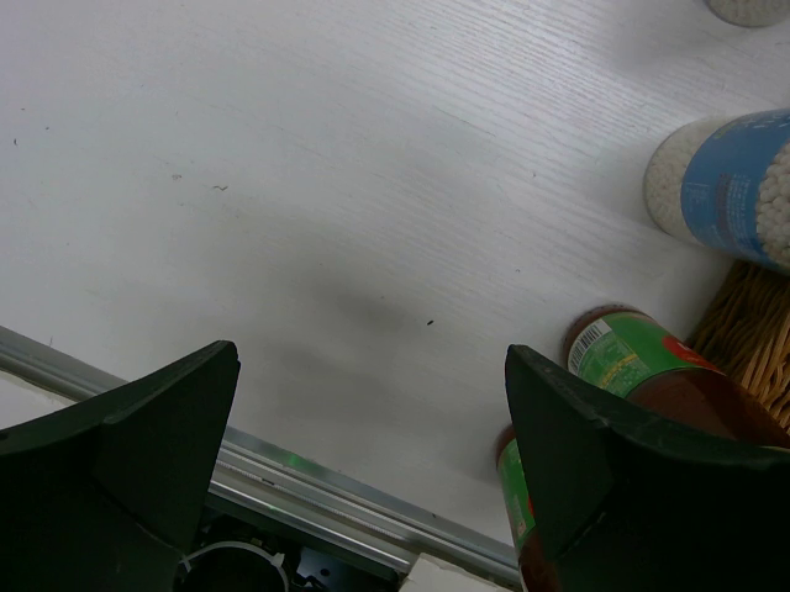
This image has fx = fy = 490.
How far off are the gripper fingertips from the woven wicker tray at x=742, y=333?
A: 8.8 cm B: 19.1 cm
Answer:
B: 19.1 cm
